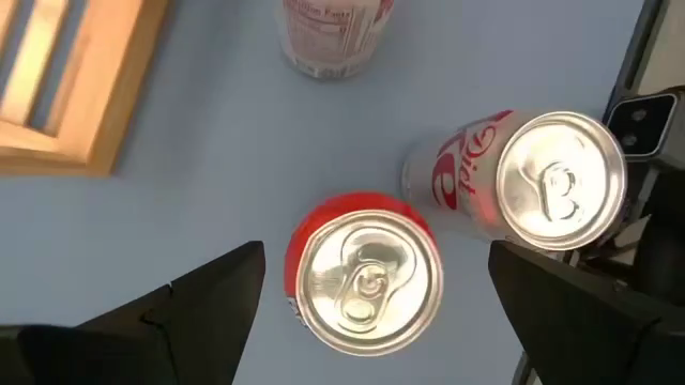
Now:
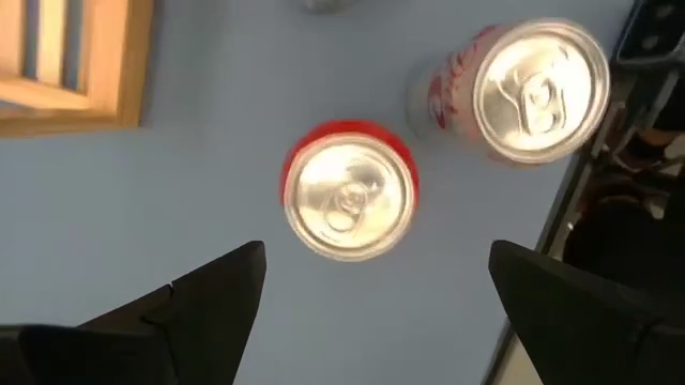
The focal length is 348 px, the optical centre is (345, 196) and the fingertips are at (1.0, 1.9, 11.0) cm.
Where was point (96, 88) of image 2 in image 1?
[69, 130]
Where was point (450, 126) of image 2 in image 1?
[462, 206]
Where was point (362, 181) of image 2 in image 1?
[384, 261]
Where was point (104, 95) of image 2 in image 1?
[77, 139]
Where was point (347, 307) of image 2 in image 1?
out of view
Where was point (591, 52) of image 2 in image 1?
[606, 145]
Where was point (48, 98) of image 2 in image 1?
[11, 136]
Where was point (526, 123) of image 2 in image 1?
[546, 208]
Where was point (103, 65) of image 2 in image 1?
[83, 105]
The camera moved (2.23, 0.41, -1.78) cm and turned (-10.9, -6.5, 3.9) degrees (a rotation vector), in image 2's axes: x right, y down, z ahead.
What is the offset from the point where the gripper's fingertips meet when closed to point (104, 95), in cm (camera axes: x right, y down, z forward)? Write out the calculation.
Same point in image 1: (77, 139)
Lens distortion: small
With the camera's turn undone = (77, 139) rotated by (10.9, 6.5, -3.9) degrees = (120, 92)
Disparity in x = 120 - 104 = 16 px
Pixels from centre = 120 - 345 = -225 px
Depth = (focal length * move right - pixels from centre * move ahead) / disparity = (348 * 2.23 - (-225) * (-1.78)) / 16 = (776.04 - 400.5) / 16 = 375.54 / 16 = 23.5 cm
Right of the camera: about -16.5 cm
Down from the camera: about -6.9 cm
Offset = (right, down, depth) - fingertips = (-16.5, -6.9, 23.5) - (1.0, 1.9, 11.0) = (-17.5, -8.8, 12.5) cm
Would the fingertips close on that exact spot? no
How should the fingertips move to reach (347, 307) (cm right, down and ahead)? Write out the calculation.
Same point in image 1: out of view, so can't triangulate
Depth by eye: about 30.0 cm
Right of the camera = (x - centre x) * depth / focal length = (347 - 345) * 30.0 / 348 = 0.2 cm
Down from the camera = (y - centre y) * depth / focal length = (307 - 196) * 30.0 / 348 = 9.6 cm
Offset = (right, down, depth) - fingertips = (0.2, 9.6, 30.0) - (1.0, 1.9, 11.0) = (-0.8, 7.7, 19.0) cm
Would the fingertips close on that exact spot? no
